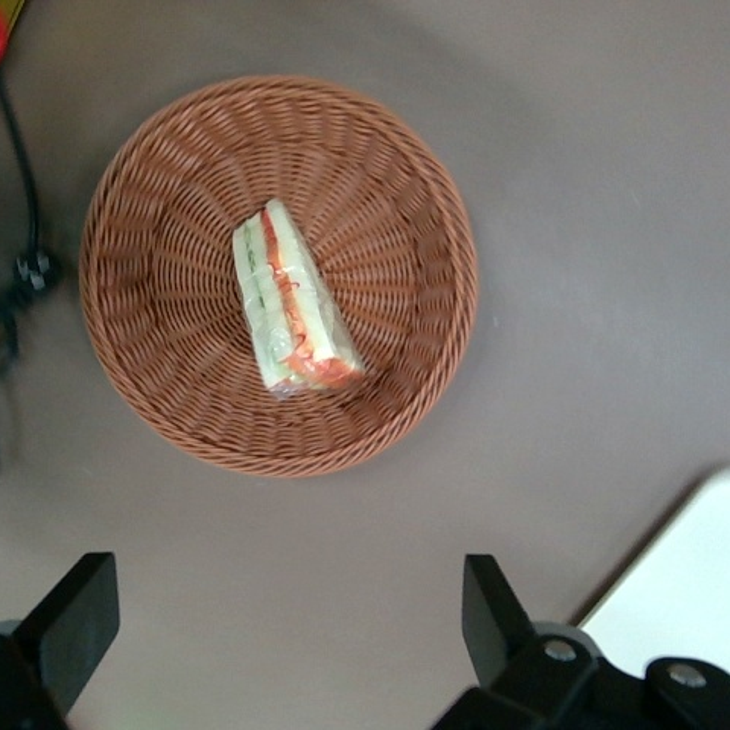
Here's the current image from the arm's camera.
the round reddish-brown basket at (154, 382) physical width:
28.9 centimeters
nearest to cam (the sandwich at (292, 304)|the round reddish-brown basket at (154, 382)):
The sandwich
